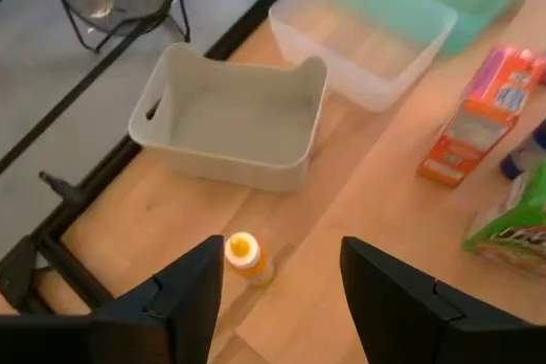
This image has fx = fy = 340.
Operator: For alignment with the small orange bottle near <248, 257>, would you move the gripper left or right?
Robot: left
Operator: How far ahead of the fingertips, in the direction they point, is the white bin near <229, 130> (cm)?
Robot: about 33.6cm
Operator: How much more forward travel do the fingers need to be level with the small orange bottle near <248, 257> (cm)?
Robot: about 13.7cm
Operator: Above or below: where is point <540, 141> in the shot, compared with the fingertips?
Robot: above
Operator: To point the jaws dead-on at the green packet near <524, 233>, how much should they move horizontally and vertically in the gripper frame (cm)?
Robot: right: 19.9cm, then down: 6.2cm
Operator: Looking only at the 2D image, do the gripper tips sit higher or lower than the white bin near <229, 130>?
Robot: lower
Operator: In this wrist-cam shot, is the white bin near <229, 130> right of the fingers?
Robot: no
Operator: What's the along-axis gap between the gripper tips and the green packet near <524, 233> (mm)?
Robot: about 134mm
